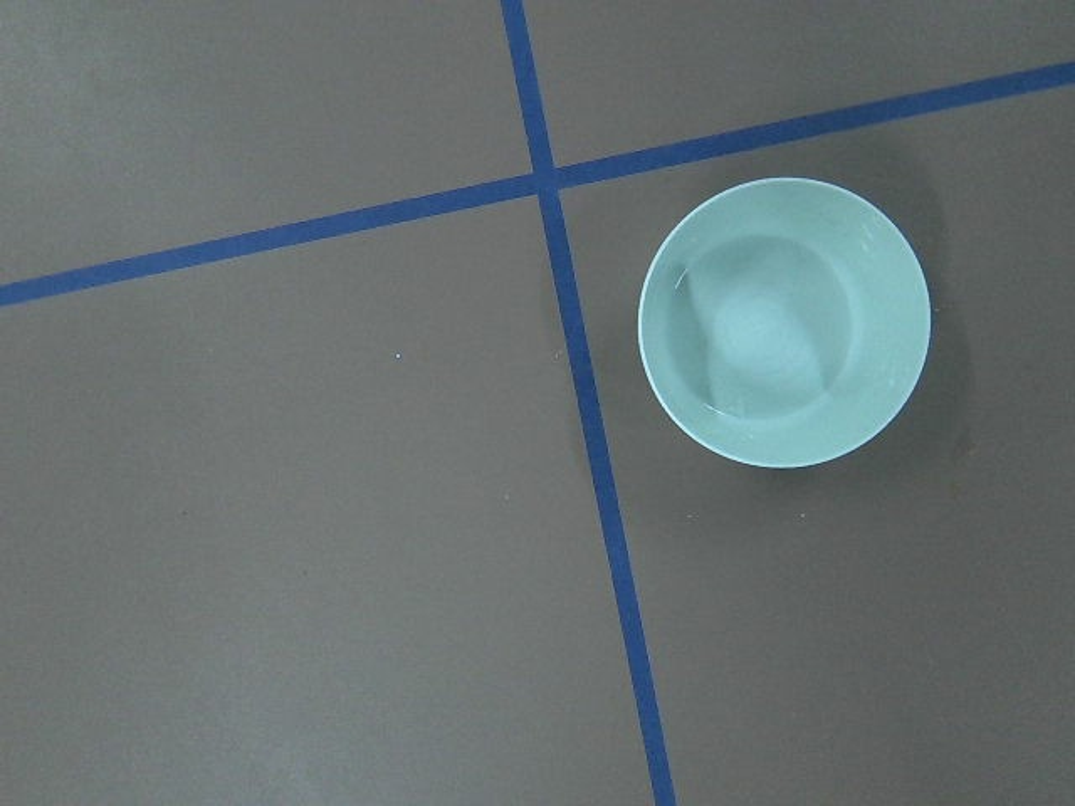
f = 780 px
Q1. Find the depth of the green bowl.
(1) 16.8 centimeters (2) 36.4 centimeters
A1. (2)

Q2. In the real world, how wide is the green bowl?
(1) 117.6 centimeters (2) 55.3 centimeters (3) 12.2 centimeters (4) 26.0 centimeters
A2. (3)

